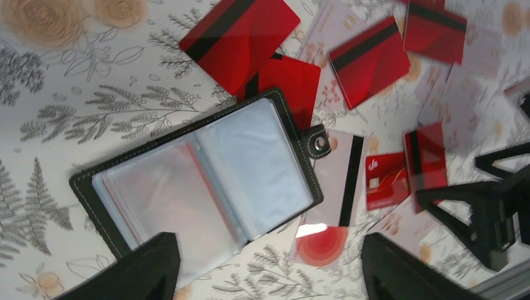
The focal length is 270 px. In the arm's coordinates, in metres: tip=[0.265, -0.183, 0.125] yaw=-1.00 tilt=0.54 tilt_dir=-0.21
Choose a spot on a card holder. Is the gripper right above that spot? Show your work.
Card holder: pixel (200, 178)
Spot straight below the gripper: (214, 190)
Error right in the picture ≈ -0.009 m
Error up in the picture ≈ 0.010 m
Picture right, in the arm's axes = (cos(yaw), sin(yaw)) = (cos(-1.00), sin(-1.00)) = (0.540, -0.841)
Picture up, in the arm's axes = (-sin(yaw), cos(yaw)) = (0.841, 0.540)
Move = error right × picture right + error up × picture up = -0.009 × (0.540, -0.841) + 0.010 × (0.841, 0.540) = (0.004, 0.013) m
New position = tip + move = (0.265, -0.183) + (0.004, 0.013) = (0.269, -0.170) m
Distance to move = √(0.004² + 0.013²) = 0.014 m
Lined up (within 0.02 m)? 0.014 < 0.02, so yes
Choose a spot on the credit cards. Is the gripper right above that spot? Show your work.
Credit cards: pixel (369, 59)
Spot straight below the gripper: (214, 190)
Error right in the picture ≈ 0.146 m
Error up in the picture ≈ 0.106 m
Picture right, in the arm's axes = (cos(yaw), sin(yaw)) = (cos(-1.00), sin(-1.00)) = (0.540, -0.841)
Picture up, in the arm's axes = (-sin(yaw), cos(yaw)) = (0.841, 0.540)
Move = error right × picture right + error up × picture up = 0.146 × (0.540, -0.841) + 0.106 × (0.841, 0.540) = (0.168, -0.066) m
New position = tip + move = (0.265, -0.183) + (0.168, -0.066) = (0.433, -0.249) m
Distance to move = √(0.168² + (-0.066)²) = 0.180 m
Lined up (within 0.02 m)? 0.180 ≥ 0.02, so no
